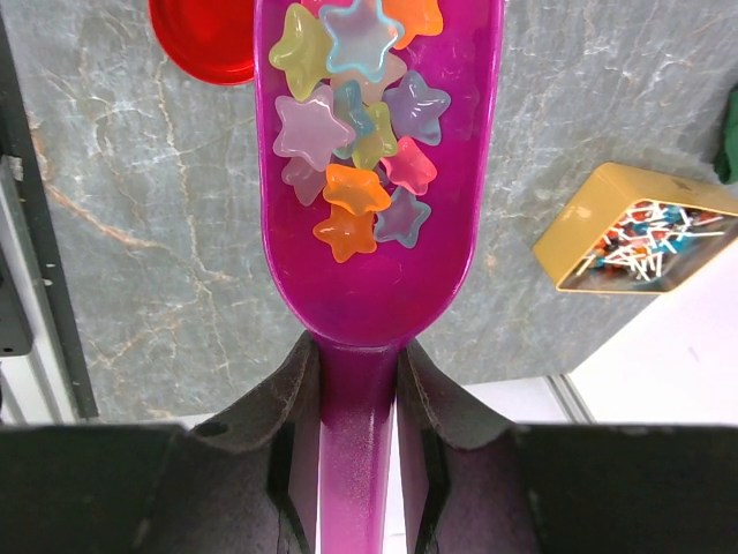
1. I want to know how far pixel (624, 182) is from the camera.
Roughly 373mm.
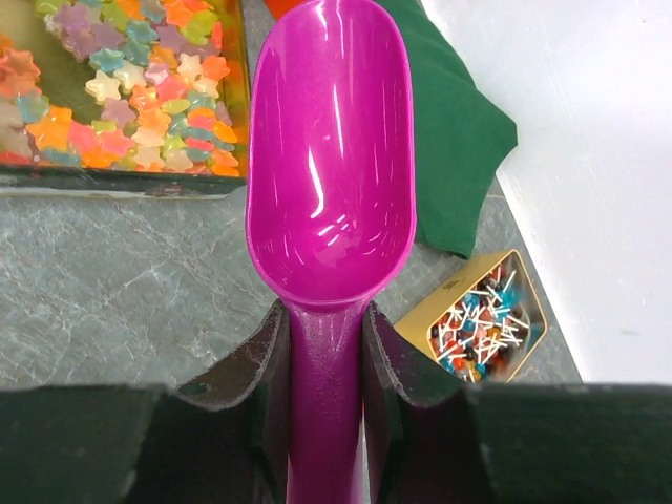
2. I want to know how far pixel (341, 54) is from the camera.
Roughly 148mm.
